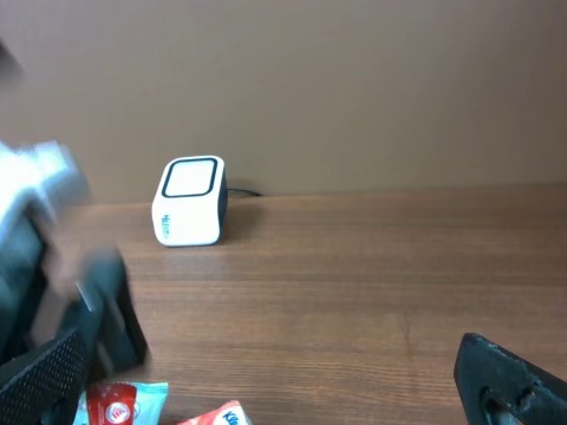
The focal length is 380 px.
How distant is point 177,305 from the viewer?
407 mm

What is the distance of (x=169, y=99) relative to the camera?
58.4 centimetres

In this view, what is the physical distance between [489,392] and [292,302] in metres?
0.322

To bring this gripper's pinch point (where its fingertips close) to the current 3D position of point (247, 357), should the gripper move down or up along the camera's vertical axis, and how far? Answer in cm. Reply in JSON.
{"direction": "down", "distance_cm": 9.3}

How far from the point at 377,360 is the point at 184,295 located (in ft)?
0.704

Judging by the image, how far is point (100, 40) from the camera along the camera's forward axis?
0.550 meters

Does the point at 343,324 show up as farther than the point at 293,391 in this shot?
Yes

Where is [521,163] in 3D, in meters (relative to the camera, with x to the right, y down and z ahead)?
(0.360, -0.074, 0.588)

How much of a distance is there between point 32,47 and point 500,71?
0.680 metres

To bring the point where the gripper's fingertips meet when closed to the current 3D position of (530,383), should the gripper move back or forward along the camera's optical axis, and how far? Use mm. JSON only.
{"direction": "back", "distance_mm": 25}

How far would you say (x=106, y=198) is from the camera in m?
0.669

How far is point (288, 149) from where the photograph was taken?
606 mm

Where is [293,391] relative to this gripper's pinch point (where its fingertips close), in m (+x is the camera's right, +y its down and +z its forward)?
(0.011, 0.107, 0.207)

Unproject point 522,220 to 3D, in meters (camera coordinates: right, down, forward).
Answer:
(0.312, 0.010, 0.507)

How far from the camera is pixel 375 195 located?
610mm

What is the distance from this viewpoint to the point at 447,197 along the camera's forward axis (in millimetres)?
581

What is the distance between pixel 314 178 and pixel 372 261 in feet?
0.700

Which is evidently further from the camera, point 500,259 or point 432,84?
point 432,84

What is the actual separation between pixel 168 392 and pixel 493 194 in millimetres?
519

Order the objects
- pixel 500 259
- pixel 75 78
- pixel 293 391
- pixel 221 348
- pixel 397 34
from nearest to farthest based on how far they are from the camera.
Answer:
pixel 293 391 → pixel 221 348 → pixel 500 259 → pixel 397 34 → pixel 75 78

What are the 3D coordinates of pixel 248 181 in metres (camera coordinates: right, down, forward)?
(-0.058, -0.052, 0.636)

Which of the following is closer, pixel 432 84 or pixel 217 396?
pixel 217 396

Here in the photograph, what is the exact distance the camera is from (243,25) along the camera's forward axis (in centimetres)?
52.8

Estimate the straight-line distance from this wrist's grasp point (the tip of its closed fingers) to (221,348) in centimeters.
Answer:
27.3

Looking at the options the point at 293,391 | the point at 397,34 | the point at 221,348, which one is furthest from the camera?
the point at 397,34

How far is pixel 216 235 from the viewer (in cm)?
50.8

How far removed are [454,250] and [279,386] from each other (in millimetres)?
273
